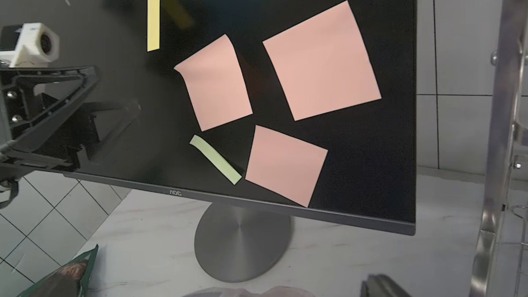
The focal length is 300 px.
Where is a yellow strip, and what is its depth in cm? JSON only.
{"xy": [197, 142], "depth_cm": 38.4}
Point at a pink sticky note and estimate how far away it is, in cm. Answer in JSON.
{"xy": [319, 56], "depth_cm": 26.0}
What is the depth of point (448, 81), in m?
0.446
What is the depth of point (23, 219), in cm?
73.0
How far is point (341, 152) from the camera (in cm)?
29.6
